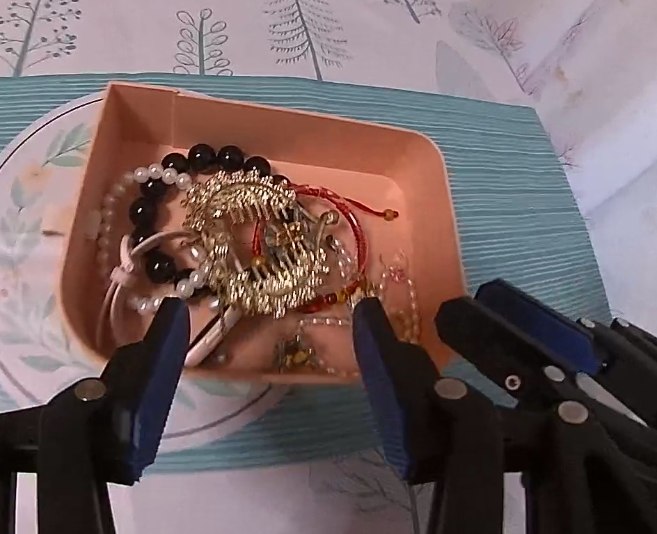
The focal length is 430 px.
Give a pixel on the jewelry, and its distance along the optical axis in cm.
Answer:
(256, 241), 19.6 cm

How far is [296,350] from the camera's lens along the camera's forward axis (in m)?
0.205

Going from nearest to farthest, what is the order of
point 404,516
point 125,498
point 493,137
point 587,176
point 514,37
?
point 125,498, point 404,516, point 493,137, point 587,176, point 514,37

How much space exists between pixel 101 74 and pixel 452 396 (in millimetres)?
262

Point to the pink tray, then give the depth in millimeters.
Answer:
(413,150), 232 millimeters

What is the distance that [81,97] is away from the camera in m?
0.213

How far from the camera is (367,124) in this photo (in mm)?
212

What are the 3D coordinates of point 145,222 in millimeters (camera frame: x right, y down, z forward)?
(-88, -20, 194)

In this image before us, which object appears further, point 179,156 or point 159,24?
point 159,24

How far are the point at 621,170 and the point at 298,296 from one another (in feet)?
1.306

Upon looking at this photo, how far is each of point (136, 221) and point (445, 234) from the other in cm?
15.5

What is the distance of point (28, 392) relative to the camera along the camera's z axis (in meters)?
0.159

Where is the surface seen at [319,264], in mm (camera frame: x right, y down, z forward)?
(-4, -1, 199)

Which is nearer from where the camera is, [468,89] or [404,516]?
[404,516]

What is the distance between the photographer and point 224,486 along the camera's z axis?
0.583 ft

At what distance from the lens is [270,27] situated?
10.99 inches

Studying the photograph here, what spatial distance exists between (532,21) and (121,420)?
60.8cm

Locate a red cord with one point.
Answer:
(344, 203)

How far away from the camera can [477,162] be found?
0.971ft

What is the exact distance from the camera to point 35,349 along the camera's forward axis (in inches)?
6.55
